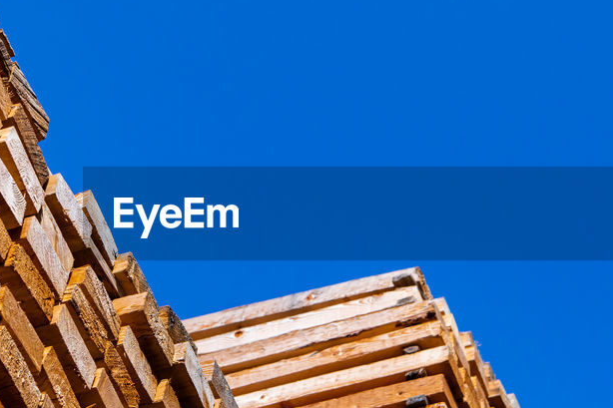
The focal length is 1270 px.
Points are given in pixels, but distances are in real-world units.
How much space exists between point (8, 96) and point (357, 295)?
4.08m

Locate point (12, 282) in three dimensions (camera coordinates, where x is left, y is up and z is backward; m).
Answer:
(0.79, -0.21, -3.37)

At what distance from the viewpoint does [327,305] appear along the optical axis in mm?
7603

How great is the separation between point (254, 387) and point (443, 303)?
123 cm

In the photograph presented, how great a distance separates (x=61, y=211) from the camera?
3803 millimetres

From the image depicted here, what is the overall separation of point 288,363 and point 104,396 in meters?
3.70

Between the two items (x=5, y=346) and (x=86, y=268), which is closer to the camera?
(x=5, y=346)

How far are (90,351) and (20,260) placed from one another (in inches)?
16.3

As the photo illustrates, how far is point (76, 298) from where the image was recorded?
142 inches

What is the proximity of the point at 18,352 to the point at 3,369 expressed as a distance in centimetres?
10

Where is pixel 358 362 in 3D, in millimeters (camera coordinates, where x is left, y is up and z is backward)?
(-299, -907, -7246)

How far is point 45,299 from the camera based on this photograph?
11.4 feet

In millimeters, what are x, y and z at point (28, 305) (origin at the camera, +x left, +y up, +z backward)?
(753, -276, -3412)

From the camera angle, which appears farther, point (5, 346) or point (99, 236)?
point (99, 236)

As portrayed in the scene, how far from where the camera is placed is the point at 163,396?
13.0 feet

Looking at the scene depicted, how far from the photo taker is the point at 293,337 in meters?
7.46

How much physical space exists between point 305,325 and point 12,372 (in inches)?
176

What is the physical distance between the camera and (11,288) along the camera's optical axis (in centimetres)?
338

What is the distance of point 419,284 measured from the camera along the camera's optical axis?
24.5 feet

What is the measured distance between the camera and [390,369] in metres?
7.05
